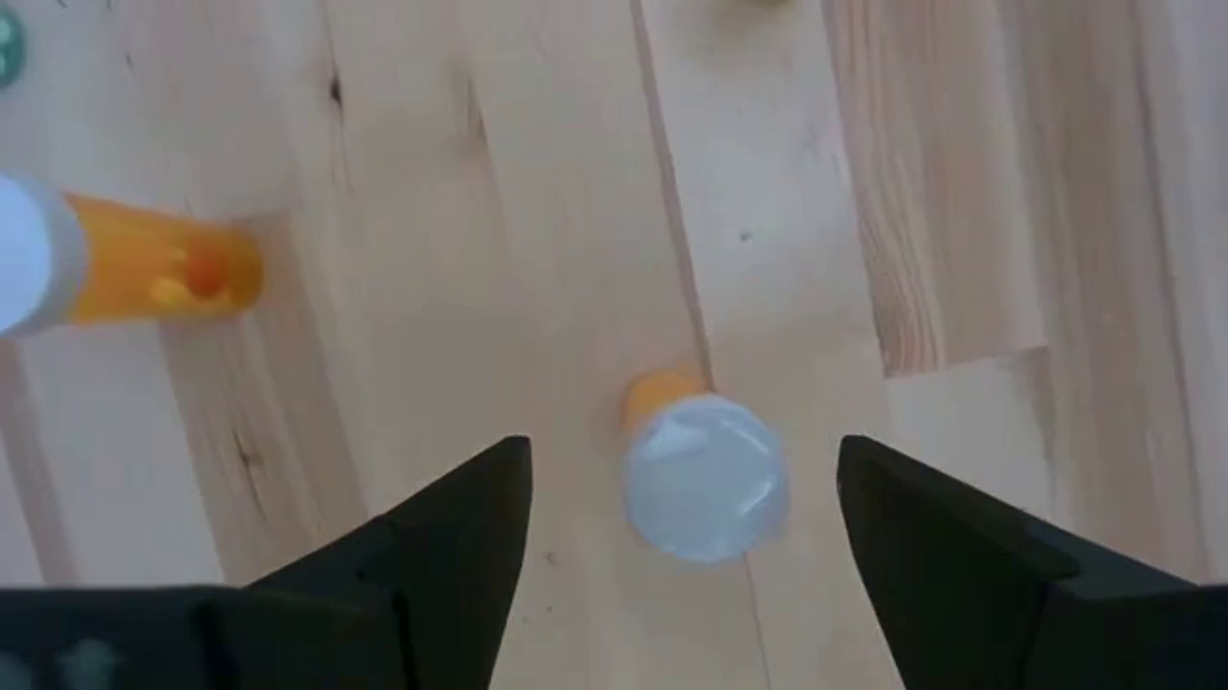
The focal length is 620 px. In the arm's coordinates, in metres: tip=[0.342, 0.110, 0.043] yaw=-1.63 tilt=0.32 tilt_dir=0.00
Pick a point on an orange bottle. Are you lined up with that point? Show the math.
Orange bottle: pixel (104, 259)
Going straight down, the gripper lands at: (681, 456)
Error right in the picture ≈ -0.096 m
Error up in the picture ≈ 0.033 m
Picture right, in the arm's axes = (cos(yaw), sin(yaw)) = (cos(-1.63), sin(-1.63)) = (-0.059, -0.998)
Picture up, in the arm's axes = (-sin(yaw), cos(yaw)) = (0.998, -0.059)
Move = error right × picture right + error up × picture up = -0.096 × (-0.059, -0.998) + 0.033 × (0.998, -0.059) = (0.039, 0.094) m
Goal = tip + move = (0.342, 0.110) + (0.039, 0.094) = (0.381, 0.204) m
Distance to move = √(0.039² + 0.094²) = 0.102 m
Lined up (within 0.02 m)? 0.102 ≥ 0.02, so no
